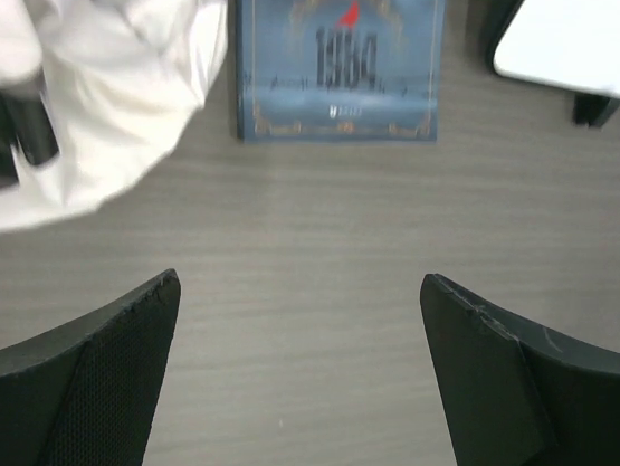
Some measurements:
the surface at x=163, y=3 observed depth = 263mm
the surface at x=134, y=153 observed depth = 274mm
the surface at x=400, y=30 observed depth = 310mm
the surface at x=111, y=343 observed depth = 96mm
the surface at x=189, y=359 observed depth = 326mm
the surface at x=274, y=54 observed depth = 288mm
